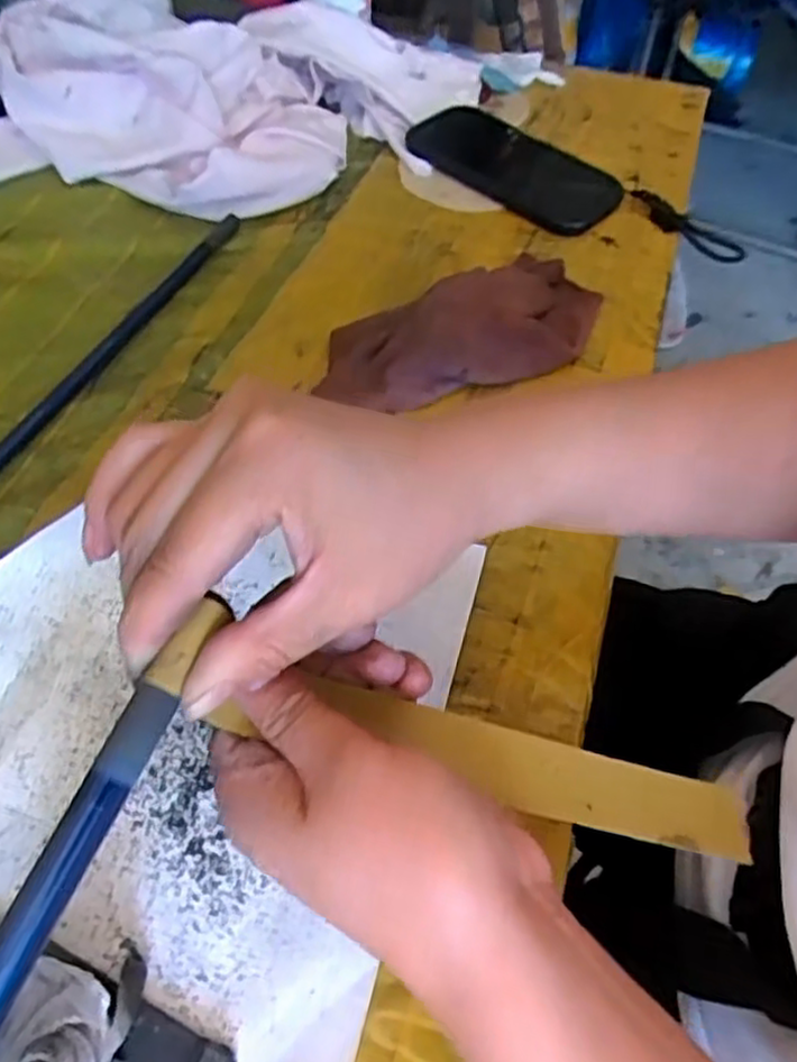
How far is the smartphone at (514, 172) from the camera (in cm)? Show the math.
Edges: (419, 122), (607, 217)
Physical size across the view ≈ 16.5 cm
Size in pixels = sqrt((607 - 419)^2 + (217 - 122)^2) = 211 px
Focal length ≈ 760 px
Distance from the camera = focal length * physical size / size in pixels = 760 * 16.5 / 211 = 59.4 cm
